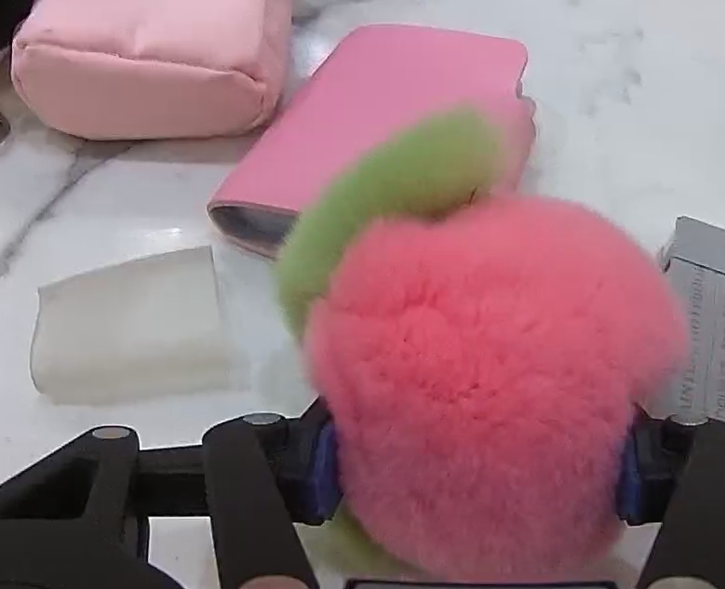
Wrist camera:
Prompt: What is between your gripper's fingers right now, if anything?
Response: A fluffy pink plush object

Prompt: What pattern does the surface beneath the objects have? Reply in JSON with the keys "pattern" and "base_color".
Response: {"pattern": "marble veining", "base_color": "white"}

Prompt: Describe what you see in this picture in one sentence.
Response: A black gripper with blue pads is at a fluffy pink object with green parts, above a white marbled surface with two pink items, a pale folded piece and a grey box.

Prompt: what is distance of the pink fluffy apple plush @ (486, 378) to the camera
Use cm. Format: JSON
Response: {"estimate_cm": 10.9}

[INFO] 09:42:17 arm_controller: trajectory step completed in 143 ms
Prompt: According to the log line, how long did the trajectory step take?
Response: 143 ms

